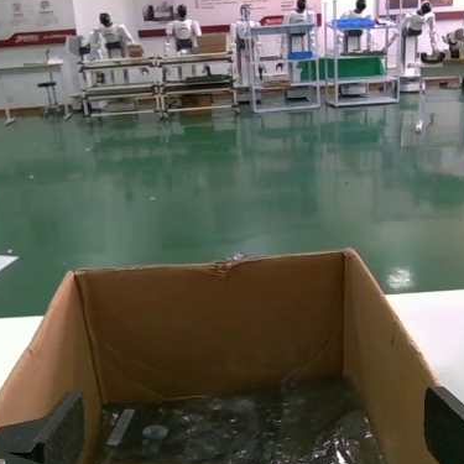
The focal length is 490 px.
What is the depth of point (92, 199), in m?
3.475
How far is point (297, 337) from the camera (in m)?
0.436
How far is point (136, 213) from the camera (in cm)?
318.7
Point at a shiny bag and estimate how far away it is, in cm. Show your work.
Position in the image: (254, 443)
Opposite edges: (102, 453), (371, 432)
Size in the image = sqrt((371 - 102)^2 + (453 - 432)^2) = 270 px
Physical size ≈ 21.3 cm
Distance from the camera = focal length * physical size / size in the image = 490 * 21.3 / 270 = 38.7 cm
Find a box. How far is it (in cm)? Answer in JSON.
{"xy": [218, 319], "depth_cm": 42.6}
